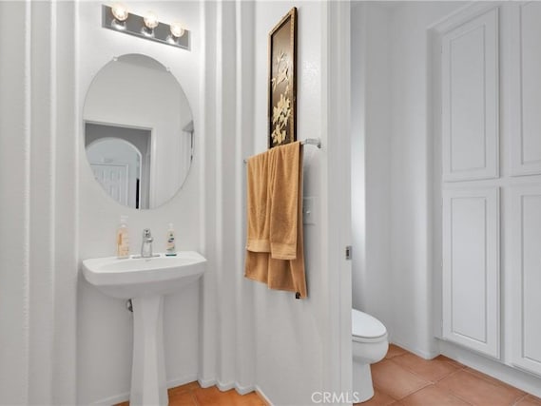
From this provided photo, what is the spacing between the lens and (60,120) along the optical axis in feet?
5.21

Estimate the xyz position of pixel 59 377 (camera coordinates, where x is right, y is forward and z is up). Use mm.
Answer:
(-1051, 1537, -870)

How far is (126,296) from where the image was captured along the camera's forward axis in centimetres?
152

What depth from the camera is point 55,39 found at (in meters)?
1.55

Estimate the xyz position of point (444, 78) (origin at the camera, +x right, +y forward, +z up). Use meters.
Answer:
(1.25, 2.27, 0.90)

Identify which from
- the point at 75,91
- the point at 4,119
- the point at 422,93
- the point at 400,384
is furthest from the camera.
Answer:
the point at 422,93

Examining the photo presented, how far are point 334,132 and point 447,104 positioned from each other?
1424mm

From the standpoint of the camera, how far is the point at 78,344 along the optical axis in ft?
5.41

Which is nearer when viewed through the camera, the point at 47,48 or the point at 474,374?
the point at 47,48

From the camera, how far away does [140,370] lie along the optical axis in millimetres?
1641

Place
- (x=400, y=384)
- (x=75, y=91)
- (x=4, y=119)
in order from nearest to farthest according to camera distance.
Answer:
(x=4, y=119), (x=75, y=91), (x=400, y=384)

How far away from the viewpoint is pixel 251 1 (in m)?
1.94

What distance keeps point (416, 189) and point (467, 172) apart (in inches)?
13.4

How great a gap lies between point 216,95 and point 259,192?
76cm

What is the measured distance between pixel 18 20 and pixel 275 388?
2190 millimetres

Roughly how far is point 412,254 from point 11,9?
2.76m

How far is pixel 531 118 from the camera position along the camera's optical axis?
1.83 metres

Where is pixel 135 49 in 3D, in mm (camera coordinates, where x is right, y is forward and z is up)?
(-801, 1839, 908)

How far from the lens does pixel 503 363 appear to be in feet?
6.43

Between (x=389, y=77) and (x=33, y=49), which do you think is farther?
(x=389, y=77)

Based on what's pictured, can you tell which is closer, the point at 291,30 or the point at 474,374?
the point at 291,30

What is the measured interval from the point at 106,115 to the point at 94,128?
11cm

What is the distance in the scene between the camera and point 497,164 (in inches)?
78.2
